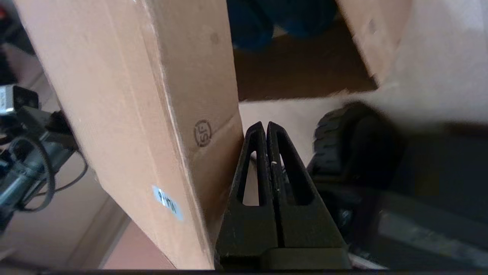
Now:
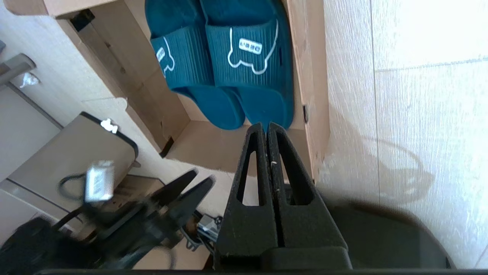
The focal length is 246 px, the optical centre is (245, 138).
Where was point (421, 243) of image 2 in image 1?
out of view
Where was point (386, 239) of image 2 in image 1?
out of view
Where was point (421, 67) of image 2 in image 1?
out of view
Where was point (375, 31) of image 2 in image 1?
out of view
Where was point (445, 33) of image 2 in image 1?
out of view
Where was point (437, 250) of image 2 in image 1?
out of view
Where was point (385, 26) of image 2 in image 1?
out of view
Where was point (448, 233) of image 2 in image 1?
out of view
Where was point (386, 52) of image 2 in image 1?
out of view
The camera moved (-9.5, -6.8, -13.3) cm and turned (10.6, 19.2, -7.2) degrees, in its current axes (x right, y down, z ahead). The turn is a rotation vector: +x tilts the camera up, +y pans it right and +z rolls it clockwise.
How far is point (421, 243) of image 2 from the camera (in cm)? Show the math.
Same point in image 1: out of view, so can't triangulate
Depth ≈ 48.6 cm
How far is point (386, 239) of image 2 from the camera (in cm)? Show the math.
Same point in image 1: out of view, so can't triangulate
Depth ≈ 47.5 cm
